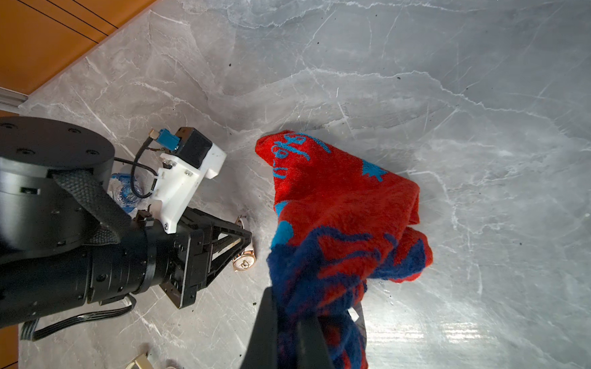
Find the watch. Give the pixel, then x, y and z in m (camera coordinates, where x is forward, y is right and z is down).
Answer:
(245,260), at (0.310, -0.068, 0.095)

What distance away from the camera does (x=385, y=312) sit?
251 millimetres

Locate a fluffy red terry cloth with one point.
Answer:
[339,202]

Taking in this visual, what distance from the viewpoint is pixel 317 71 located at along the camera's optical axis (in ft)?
0.968

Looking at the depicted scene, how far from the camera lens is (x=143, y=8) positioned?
0.464 meters

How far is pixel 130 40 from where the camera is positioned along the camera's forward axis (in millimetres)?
452

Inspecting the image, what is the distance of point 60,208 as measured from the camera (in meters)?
0.134

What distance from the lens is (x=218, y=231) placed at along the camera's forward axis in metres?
0.243

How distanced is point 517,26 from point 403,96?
11.8 centimetres

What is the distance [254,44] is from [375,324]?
38.3 centimetres

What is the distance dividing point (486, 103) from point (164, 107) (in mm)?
467

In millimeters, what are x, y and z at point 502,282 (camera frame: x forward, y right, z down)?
(213, 196, 86)

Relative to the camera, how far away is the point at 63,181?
0.413 feet

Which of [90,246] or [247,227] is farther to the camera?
[247,227]

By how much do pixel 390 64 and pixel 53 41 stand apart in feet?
2.371

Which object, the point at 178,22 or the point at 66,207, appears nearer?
the point at 66,207

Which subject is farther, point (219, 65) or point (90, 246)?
point (219, 65)

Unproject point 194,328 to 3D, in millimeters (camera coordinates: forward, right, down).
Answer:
(350, -152, 202)

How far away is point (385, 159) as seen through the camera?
0.258 metres
